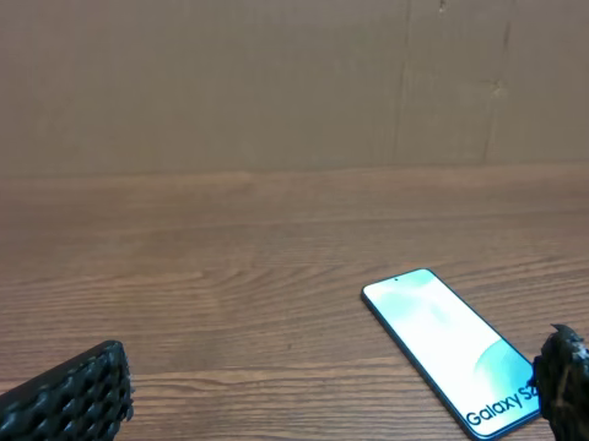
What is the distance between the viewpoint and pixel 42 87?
568 millimetres

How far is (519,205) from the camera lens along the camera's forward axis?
496 mm

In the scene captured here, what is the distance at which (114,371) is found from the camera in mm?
92

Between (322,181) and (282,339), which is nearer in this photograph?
(282,339)

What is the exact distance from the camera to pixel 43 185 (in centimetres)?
60.4

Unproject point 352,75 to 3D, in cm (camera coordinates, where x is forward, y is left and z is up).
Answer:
(55.9, -8.3, 20.6)

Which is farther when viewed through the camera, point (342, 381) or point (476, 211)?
point (476, 211)

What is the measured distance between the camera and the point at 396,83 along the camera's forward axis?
564mm

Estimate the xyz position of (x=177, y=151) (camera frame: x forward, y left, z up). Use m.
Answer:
(0.612, 0.174, 0.104)

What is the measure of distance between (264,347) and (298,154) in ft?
1.18

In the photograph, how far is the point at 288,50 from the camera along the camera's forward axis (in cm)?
54.5

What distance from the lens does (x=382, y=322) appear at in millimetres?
330

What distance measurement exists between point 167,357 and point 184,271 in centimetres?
11.0

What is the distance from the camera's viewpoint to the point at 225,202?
0.54 metres

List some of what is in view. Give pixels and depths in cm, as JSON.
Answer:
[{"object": "cardboard wall", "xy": [297, 85], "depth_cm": 56.6}, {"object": "phone", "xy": [452, 349], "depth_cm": 29.3}]

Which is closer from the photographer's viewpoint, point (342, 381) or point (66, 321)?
point (342, 381)

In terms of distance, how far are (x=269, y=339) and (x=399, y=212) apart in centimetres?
25.2

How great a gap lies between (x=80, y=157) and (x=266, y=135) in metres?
0.28
